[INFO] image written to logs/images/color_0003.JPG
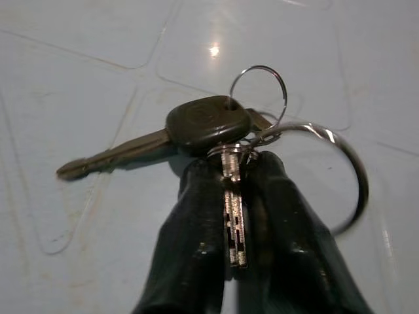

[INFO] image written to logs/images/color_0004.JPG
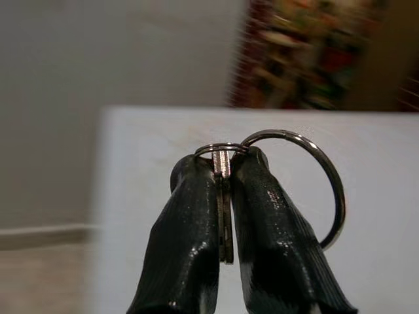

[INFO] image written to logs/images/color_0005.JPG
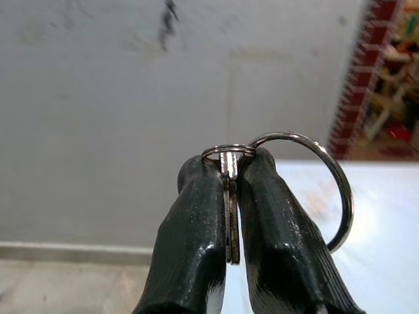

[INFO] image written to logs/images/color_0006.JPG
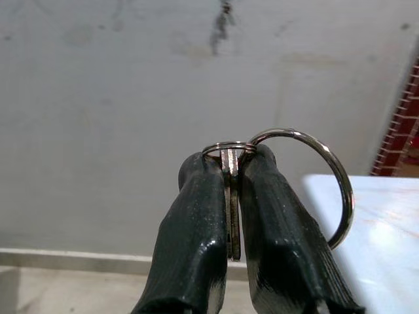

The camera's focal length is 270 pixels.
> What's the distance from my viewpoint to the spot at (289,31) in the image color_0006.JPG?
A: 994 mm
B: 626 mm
B
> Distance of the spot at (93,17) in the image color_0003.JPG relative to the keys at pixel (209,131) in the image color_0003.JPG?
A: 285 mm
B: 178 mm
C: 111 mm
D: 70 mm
C
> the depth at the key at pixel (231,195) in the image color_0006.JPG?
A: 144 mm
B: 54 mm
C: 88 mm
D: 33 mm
C
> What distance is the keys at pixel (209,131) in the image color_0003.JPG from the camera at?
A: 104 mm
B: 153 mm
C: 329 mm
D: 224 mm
A
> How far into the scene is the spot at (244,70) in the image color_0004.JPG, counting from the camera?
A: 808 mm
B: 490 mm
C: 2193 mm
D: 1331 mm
A
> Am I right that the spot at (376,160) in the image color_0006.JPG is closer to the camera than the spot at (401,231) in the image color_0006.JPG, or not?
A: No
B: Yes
A
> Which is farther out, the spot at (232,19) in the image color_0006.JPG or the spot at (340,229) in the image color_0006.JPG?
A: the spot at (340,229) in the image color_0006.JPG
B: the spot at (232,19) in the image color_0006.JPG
B
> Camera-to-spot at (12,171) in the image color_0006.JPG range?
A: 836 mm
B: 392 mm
A
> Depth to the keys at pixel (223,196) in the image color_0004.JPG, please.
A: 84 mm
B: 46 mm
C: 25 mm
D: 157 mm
A
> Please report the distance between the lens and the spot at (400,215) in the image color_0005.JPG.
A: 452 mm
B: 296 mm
B
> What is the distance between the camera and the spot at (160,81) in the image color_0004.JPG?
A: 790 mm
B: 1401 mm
A
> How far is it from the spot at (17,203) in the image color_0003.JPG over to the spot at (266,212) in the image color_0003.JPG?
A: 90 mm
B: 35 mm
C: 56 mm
A
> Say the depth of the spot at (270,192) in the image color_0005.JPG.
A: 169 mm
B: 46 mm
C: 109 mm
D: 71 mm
D
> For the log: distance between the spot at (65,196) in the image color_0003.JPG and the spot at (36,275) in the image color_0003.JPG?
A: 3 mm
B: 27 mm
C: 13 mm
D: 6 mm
B
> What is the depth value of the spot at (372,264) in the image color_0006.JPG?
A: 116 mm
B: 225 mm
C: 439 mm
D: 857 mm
B
